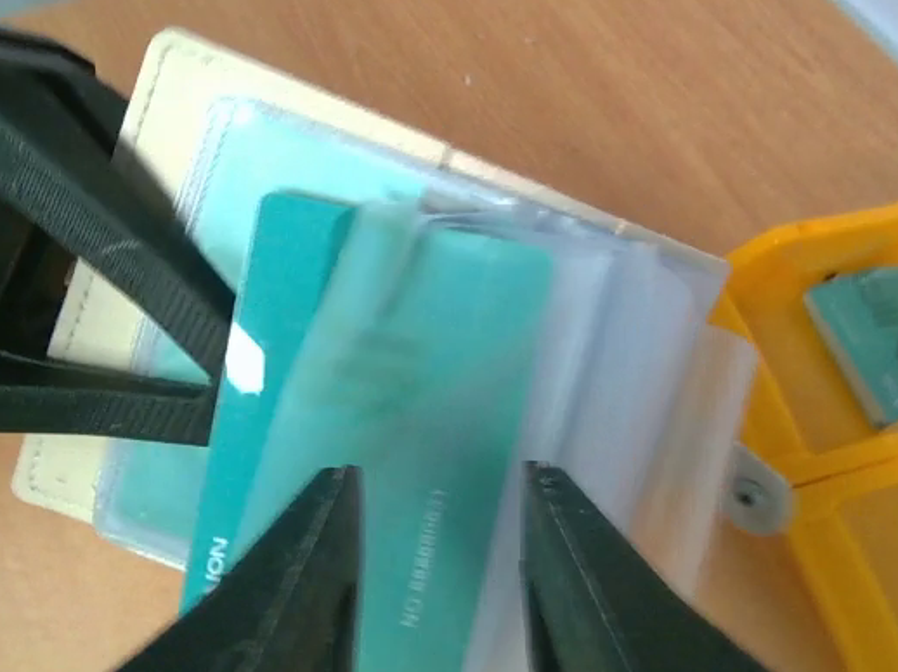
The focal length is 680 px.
| the teal credit card at <876, 319> approach-axis distance ahead of gripper | 28.0 centimeters |
| the teal credit card at <876, 319> sideways distance from gripper | right: 25.9 centimeters |
